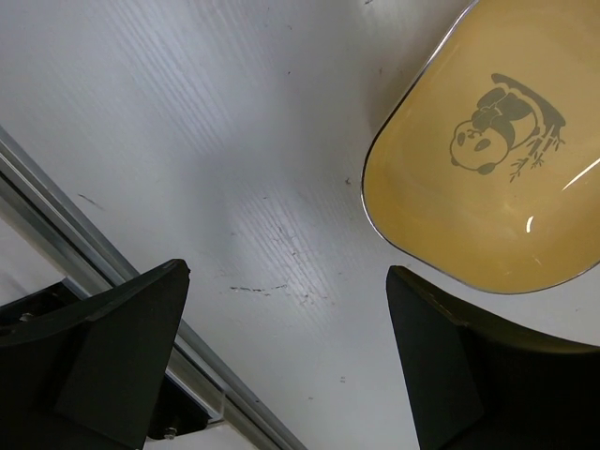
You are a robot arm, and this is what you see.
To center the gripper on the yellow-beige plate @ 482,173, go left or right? Right
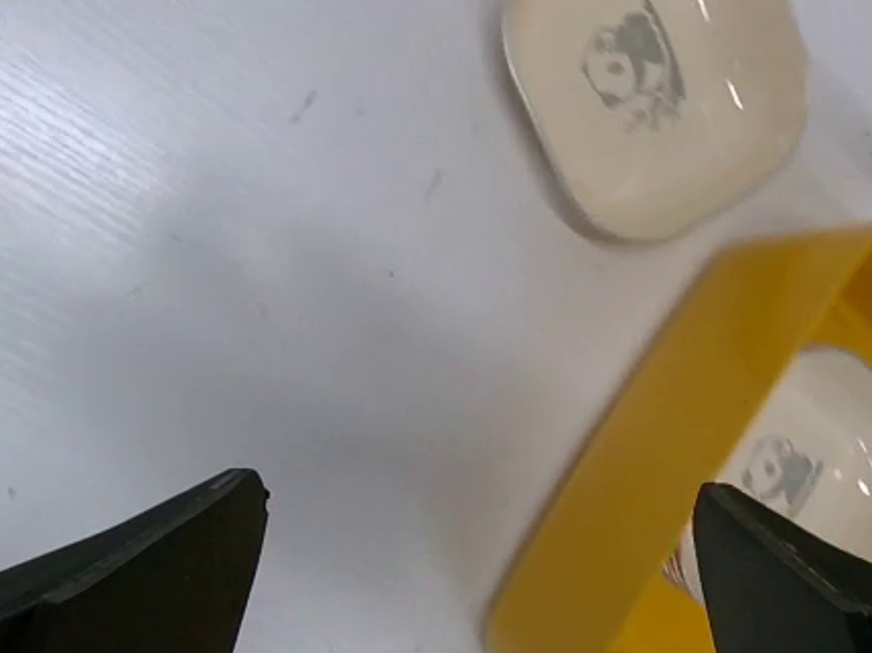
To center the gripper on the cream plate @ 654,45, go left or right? Right
